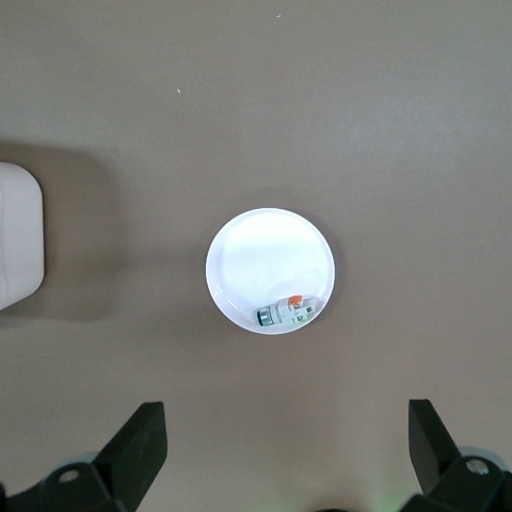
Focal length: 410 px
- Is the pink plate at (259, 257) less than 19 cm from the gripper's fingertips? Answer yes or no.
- No
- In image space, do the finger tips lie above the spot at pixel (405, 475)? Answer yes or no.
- Yes
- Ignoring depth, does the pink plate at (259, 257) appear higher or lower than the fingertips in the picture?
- Higher
